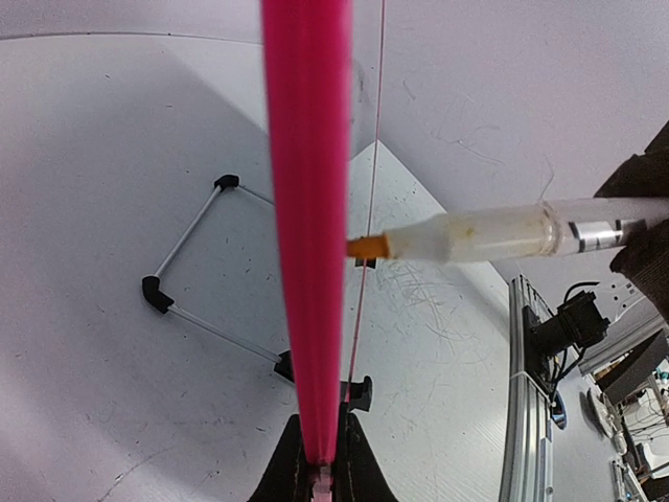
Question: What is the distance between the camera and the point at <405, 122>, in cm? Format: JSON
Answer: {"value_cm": 67.8}

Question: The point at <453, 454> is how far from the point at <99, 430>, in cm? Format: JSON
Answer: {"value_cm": 29.3}

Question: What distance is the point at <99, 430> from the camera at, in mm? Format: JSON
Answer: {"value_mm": 140}

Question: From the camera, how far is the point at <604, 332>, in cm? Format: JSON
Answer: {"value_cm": 42.4}

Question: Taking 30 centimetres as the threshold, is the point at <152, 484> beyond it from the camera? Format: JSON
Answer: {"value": false}

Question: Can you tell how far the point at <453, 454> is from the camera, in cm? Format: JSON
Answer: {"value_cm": 28.1}

